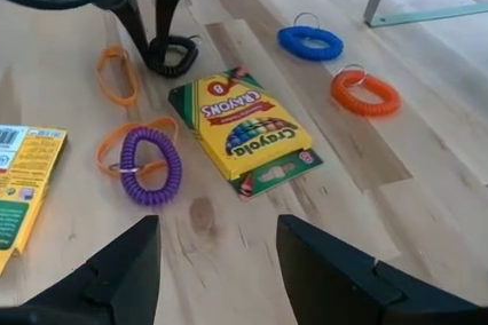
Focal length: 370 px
Carrying the purple coil near [151, 198] to the orange coil near [352, 78] means a horizontal move to the right in the frame.
Sliding the orange coil near [352, 78] over to the purple coil near [151, 198] would move it in the image in this vertical direction: down.
